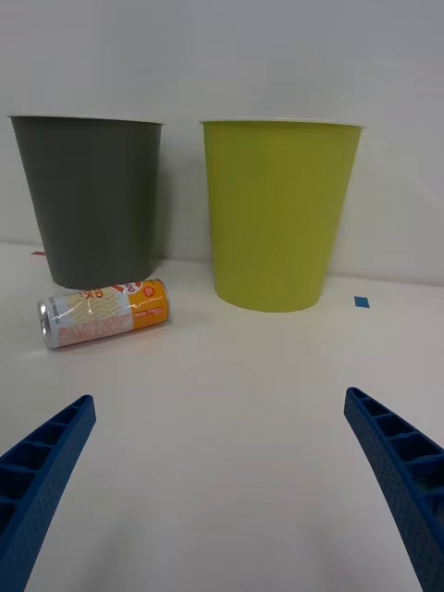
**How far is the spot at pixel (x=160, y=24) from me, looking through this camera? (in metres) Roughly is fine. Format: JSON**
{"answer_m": 0.52}

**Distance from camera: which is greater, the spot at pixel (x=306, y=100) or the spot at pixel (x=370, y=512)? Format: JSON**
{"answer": "spot at pixel (x=306, y=100)"}

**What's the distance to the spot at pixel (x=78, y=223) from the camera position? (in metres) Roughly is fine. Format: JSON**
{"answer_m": 0.48}

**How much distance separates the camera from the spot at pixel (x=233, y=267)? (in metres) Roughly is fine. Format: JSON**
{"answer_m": 0.47}

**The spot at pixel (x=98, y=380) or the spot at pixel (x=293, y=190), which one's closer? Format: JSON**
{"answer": "spot at pixel (x=98, y=380)"}

